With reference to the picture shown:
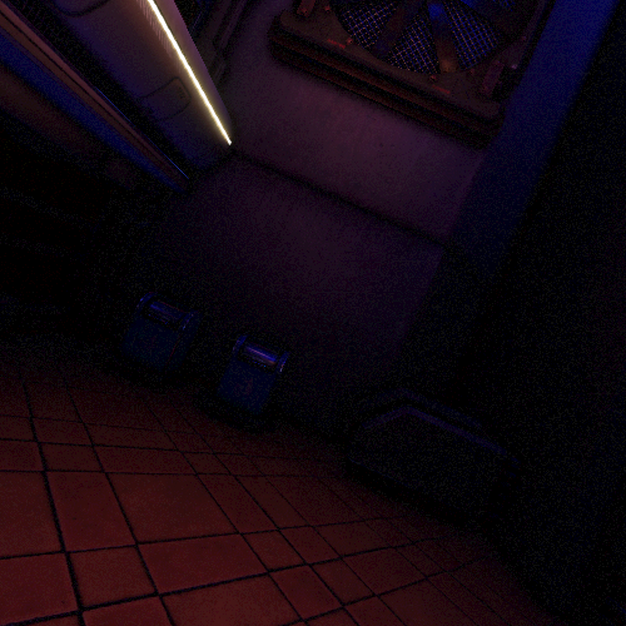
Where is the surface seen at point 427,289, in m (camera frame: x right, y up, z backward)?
(2.13, 0.44, -7.28)

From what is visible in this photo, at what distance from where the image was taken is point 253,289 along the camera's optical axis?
739 cm

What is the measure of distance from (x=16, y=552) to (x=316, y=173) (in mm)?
6590

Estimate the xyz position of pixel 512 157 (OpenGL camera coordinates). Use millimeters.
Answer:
(4156, 3246, -8024)

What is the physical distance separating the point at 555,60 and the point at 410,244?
5289 millimetres

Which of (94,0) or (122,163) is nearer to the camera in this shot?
(94,0)

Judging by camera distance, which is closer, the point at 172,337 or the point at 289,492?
the point at 289,492

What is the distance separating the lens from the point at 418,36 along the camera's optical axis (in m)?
6.83

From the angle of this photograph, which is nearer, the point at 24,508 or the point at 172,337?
the point at 24,508

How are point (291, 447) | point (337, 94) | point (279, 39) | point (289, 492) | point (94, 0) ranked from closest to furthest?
1. point (94, 0)
2. point (289, 492)
3. point (291, 447)
4. point (279, 39)
5. point (337, 94)

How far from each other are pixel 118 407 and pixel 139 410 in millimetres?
259

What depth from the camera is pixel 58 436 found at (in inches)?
147

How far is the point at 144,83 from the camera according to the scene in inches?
186

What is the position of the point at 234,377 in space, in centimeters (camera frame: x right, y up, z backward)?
(-119, -98, -627)

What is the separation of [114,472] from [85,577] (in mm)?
1195

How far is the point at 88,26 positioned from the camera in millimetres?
3783

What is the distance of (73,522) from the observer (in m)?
2.82

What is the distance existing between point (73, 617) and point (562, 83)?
38.0 ft

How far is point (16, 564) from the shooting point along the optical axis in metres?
2.35

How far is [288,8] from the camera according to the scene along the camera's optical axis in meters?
7.44

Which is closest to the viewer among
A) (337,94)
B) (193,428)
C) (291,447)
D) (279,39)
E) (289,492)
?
(289,492)

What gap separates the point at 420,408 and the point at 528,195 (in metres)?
6.35

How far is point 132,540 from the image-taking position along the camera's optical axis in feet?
9.45
